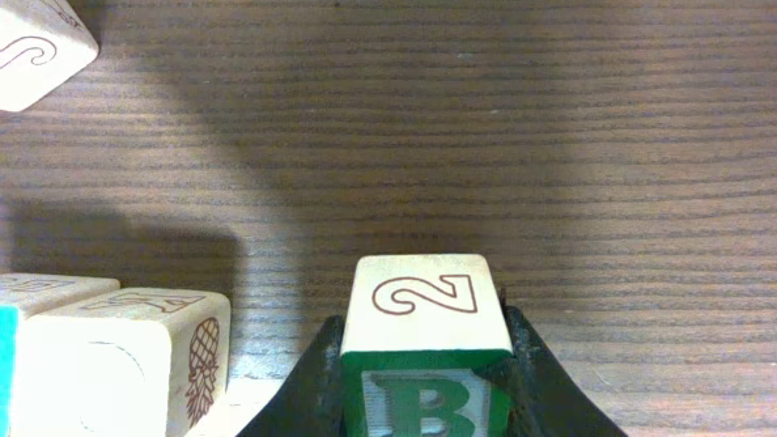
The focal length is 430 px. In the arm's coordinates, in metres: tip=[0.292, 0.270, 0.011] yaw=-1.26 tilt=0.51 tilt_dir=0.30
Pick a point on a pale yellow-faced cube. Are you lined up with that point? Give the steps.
Pale yellow-faced cube: at (47, 43)
Where the gripper would land: (413, 355)
Error right in the picture ≈ -0.087 m
Error up in the picture ≈ 0.072 m
Picture right, in the arm's axes = (cos(yaw), sin(yaw)) = (cos(-1.26), sin(-1.26)) = (0.306, -0.952)
Picture up, in the arm's axes = (-sin(yaw), cos(yaw)) = (0.952, 0.306)
Move = error right * picture right + error up * picture up = -0.087 * (0.306, -0.952) + 0.072 * (0.952, 0.306) = (0.042, 0.105) m
Target = tip + move = (0.292, 0.270) + (0.042, 0.105) = (0.334, 0.375) m
Distance to move = sqrt(0.042^2 + 0.105^2) = 0.113 m
Lined up (within 0.02 m)? 0.113 >= 0.02, so no
